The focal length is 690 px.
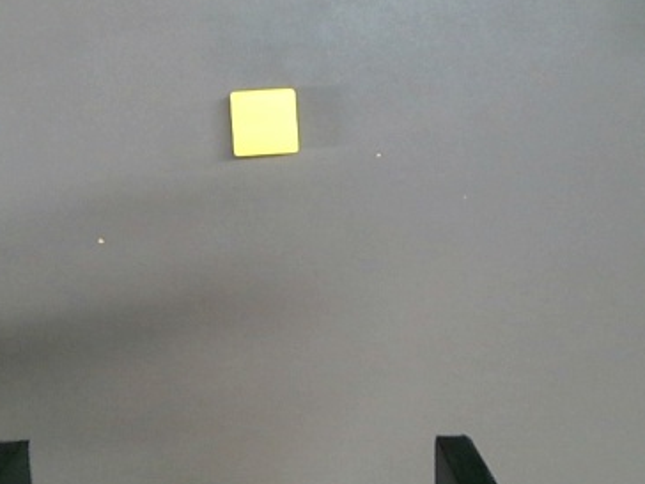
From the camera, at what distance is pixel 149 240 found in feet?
1.897

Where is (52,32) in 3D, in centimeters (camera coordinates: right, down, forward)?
(-21.9, -17.0, 53.4)

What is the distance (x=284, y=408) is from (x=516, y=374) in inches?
8.17

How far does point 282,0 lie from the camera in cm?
53.9

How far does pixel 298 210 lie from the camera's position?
58.0 cm

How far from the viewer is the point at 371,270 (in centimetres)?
59.5

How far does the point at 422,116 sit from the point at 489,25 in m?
0.089

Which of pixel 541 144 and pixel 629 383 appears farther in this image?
pixel 629 383

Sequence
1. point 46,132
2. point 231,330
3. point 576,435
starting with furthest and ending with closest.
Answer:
point 576,435 → point 231,330 → point 46,132

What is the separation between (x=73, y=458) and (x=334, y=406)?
0.794 feet

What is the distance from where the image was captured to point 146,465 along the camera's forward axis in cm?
62.7

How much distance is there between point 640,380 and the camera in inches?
24.87

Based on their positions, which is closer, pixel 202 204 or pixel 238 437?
pixel 202 204

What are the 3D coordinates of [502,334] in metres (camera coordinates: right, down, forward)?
(0.156, 0.080, 0.614)

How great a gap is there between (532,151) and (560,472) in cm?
29.6

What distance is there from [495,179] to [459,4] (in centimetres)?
14.7

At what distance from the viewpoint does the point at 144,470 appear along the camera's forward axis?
628 mm

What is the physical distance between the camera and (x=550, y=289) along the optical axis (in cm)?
60.7

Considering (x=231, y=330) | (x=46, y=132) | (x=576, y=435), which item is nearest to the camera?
(x=46, y=132)

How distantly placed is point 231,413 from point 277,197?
0.201 meters

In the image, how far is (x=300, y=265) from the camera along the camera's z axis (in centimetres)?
59.1

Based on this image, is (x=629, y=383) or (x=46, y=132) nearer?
(x=46, y=132)

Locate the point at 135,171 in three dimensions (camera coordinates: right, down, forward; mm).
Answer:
(-157, -59, 564)
